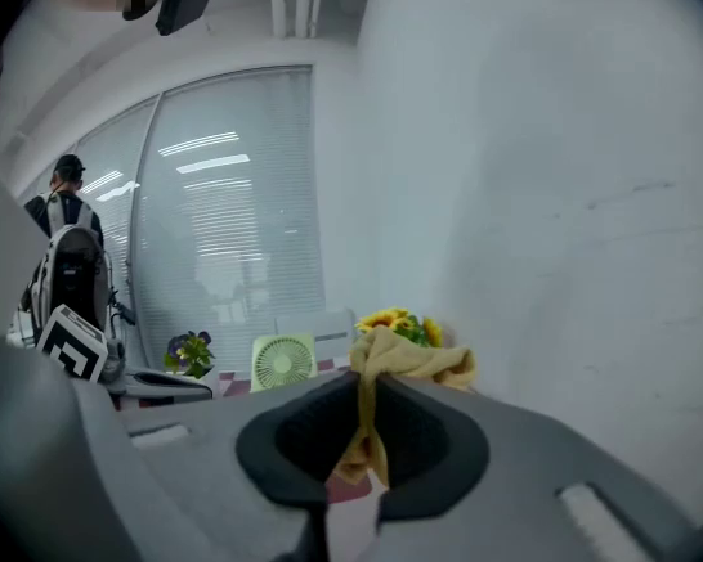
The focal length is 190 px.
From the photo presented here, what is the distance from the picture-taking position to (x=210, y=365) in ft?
1.22

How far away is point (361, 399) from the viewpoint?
4.09 inches

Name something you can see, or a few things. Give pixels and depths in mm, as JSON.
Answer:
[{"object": "cloth", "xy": [398, 362], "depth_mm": 110}]

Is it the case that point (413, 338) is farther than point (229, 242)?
No

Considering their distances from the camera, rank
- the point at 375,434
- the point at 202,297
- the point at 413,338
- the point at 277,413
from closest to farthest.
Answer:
the point at 277,413
the point at 375,434
the point at 413,338
the point at 202,297

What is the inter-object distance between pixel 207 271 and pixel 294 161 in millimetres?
716

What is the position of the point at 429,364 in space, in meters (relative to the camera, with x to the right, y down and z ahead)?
(0.047, 0.052, 0.109)

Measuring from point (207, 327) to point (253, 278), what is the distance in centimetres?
35.7

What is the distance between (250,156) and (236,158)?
0.08 meters

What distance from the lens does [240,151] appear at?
2.869 ft

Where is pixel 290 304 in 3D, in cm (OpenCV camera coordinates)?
(-29.5, 11.2, 92.0)

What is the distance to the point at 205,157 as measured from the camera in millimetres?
849

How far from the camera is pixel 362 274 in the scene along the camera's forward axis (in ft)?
2.92

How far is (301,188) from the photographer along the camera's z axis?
0.92m

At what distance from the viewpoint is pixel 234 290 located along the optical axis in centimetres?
89.1

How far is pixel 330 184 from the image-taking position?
2.922 ft

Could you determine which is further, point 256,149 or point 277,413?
point 256,149

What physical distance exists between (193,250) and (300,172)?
679 mm
